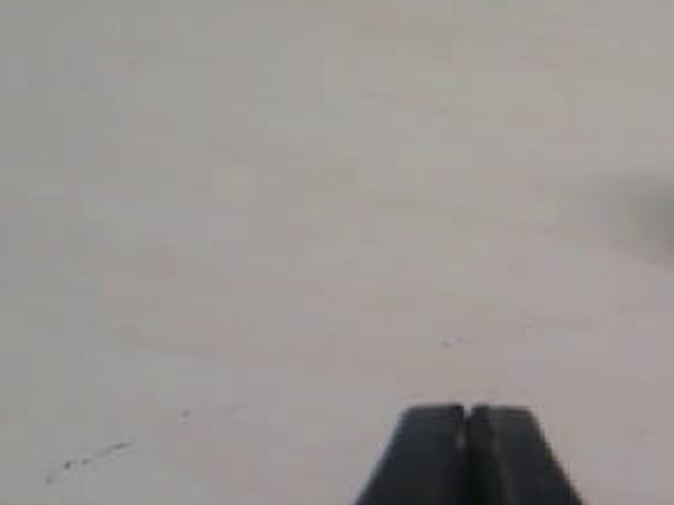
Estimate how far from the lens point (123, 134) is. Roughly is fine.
46 cm
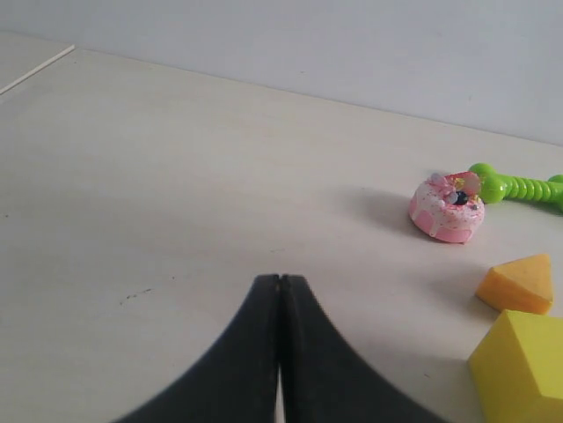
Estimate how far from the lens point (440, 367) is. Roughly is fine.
30 cm
